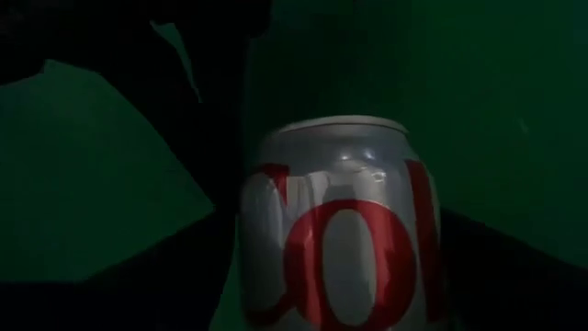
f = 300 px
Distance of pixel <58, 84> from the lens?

19.4 cm

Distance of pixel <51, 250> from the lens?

17.0 cm

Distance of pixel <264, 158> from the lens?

9.2 cm

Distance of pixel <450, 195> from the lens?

12.1 cm

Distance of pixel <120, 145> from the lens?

17.1 cm

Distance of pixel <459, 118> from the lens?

12.5 cm

